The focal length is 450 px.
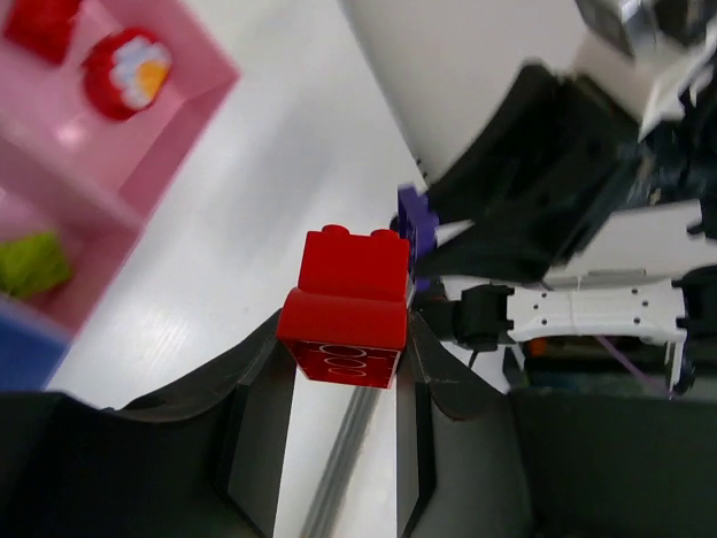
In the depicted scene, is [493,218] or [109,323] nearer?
[493,218]

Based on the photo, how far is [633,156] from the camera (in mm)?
205

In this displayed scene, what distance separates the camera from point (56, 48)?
0.912ft

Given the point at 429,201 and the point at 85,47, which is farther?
the point at 85,47

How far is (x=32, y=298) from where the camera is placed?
26.4 centimetres

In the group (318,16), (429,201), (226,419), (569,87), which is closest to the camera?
(226,419)

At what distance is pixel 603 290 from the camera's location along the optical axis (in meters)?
0.547

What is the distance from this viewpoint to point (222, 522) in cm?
7.5

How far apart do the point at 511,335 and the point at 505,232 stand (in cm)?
38.6

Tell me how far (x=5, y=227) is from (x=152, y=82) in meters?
0.134

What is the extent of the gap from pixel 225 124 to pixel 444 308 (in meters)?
0.406

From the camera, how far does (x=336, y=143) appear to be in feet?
1.839

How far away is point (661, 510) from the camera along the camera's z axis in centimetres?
3.0

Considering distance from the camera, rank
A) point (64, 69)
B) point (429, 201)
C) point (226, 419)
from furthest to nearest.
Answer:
point (64, 69)
point (429, 201)
point (226, 419)

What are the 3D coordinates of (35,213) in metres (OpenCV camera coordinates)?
(-0.200, -0.035, 0.275)

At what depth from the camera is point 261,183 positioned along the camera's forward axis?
447 mm

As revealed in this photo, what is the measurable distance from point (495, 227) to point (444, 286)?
55.5 centimetres

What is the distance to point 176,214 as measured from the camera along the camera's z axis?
14.29 inches

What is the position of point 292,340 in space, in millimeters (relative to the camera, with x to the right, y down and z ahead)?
(-17, 18, 113)

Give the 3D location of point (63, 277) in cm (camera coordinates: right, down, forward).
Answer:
(-17.8, 0.5, 27.0)

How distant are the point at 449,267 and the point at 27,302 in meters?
0.246

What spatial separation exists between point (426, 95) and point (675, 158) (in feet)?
1.730

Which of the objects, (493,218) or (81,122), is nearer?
(493,218)
